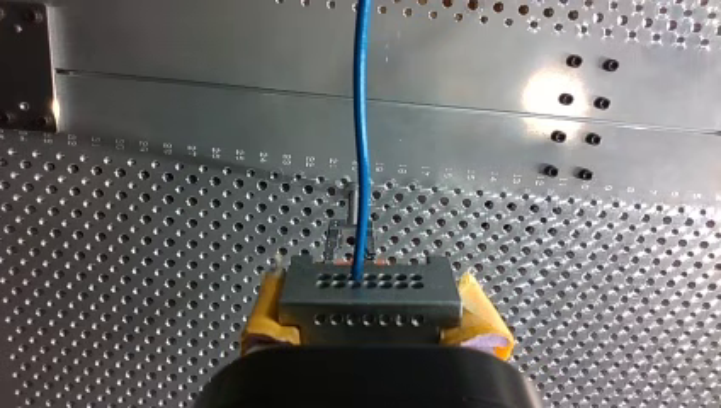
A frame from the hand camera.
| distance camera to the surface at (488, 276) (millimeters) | 475 |
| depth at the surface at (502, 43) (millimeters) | 411 |
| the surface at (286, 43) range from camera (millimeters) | 409 |
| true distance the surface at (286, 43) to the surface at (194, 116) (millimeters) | 97 |
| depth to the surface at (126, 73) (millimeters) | 415 |
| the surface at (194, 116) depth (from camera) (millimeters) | 426 |
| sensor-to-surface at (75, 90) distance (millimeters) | 418 |
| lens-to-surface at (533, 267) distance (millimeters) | 471 |
